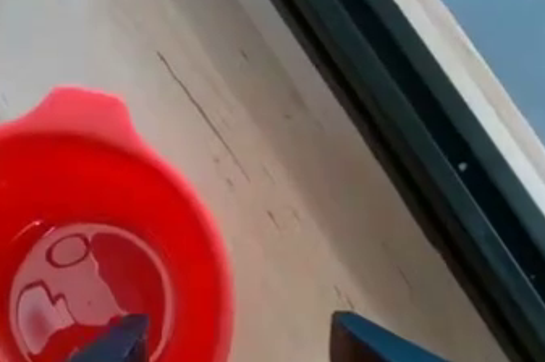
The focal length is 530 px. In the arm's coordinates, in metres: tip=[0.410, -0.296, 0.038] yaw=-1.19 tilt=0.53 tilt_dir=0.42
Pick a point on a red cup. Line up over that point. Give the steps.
Red cup: at (34, 299)
Where the gripper would land: (238, 332)
Offset right in the image: about -0.057 m
Offset up in the image: about 0.009 m
Image right, in the arm's axes = (cos(yaw), sin(yaw)) = (cos(-1.19), sin(-1.19)) = (0.372, -0.928)
Image up, in the arm's axes = (-sin(yaw), cos(yaw)) = (0.928, 0.372)
Move = offset right * image right + offset up * image up = -0.057 * (0.372, -0.928) + 0.009 * (0.928, 0.372) = (-0.013, 0.056) m
Target = tip + move = (0.410, -0.296) + (-0.013, 0.056) = (0.397, -0.240) m
Length of the move = sqrt((-0.013)^2 + 0.056^2) = 0.057 m
Lined up before the move (within 0.02 m)? 0.057 >= 0.02, so no
